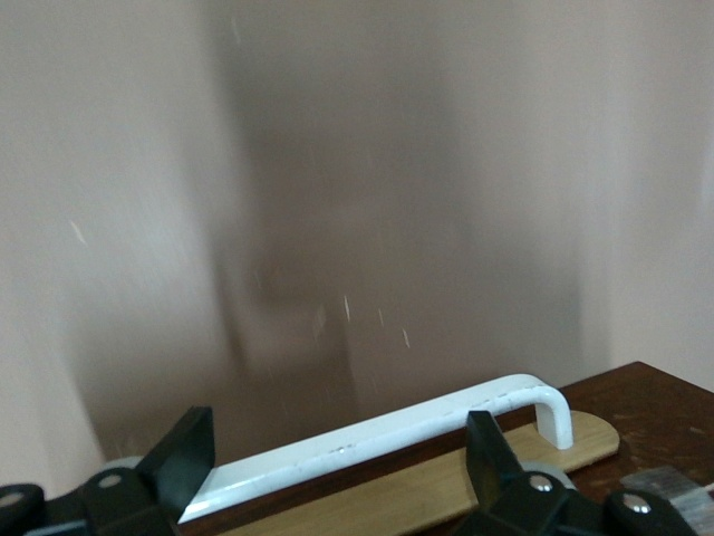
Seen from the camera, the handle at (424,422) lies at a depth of 17 centimeters.
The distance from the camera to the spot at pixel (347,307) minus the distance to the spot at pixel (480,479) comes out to 16 centimeters.
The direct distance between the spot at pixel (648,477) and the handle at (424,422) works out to 12 centimeters.
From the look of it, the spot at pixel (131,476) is 11 centimeters from the camera.
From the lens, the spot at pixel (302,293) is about 29 centimeters away.
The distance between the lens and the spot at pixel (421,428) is 17 centimeters.
